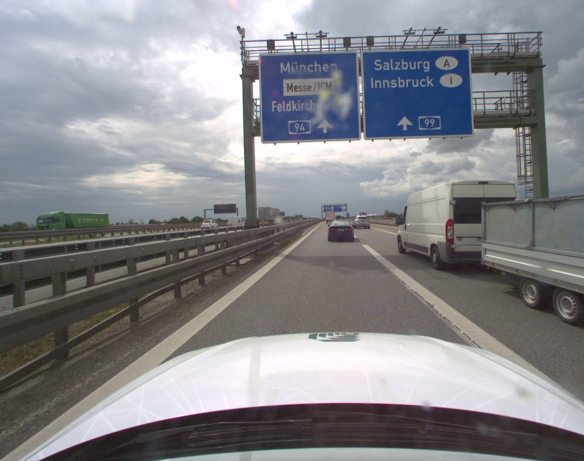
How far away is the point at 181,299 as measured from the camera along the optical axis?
6603mm

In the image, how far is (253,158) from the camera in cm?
1563

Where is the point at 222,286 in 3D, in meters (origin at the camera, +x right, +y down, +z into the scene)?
(-1.59, 1.29, 7.64)

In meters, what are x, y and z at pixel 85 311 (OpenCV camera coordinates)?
(-2.30, 0.89, 3.88)

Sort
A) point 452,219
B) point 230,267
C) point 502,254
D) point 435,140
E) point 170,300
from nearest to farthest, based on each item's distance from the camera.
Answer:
point 502,254 < point 170,300 < point 452,219 < point 230,267 < point 435,140

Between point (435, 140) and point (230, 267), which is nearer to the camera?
point (230, 267)

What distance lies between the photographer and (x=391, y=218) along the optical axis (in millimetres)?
48261

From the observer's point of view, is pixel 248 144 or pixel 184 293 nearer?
pixel 184 293

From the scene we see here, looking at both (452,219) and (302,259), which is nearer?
(452,219)

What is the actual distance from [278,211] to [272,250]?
66.0 meters

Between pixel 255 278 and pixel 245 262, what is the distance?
2928 millimetres

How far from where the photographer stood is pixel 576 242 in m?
3.65

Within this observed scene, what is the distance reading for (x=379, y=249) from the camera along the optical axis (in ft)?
46.2

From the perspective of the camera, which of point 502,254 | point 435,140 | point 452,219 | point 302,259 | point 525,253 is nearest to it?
point 525,253

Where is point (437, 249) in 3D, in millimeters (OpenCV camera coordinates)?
(4058, 532, 8239)

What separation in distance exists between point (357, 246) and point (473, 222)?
10013 millimetres

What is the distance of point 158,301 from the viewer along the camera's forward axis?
6.59m

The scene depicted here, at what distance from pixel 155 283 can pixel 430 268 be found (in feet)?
22.9

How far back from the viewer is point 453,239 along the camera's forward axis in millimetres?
7125

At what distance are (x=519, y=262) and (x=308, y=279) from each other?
4520 millimetres

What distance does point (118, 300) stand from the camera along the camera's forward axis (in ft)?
14.3

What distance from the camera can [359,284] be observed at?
6.91 m

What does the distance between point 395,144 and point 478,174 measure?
882 cm
